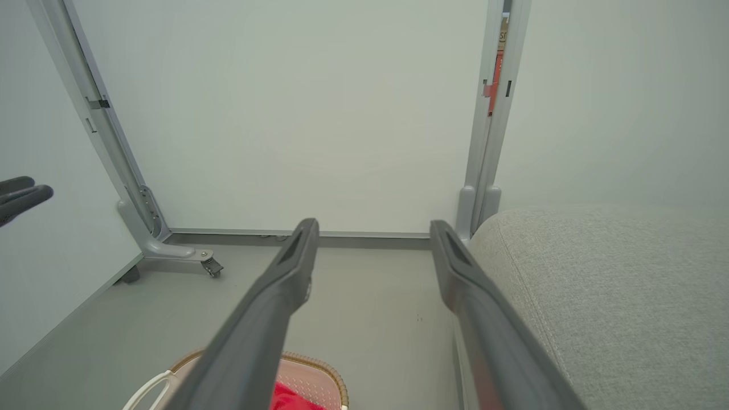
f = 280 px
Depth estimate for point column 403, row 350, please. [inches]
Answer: 23.6 inches
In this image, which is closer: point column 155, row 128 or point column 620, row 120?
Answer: point column 620, row 120
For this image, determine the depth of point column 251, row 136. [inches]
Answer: 29.2 inches
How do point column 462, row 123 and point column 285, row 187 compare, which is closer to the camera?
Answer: point column 462, row 123
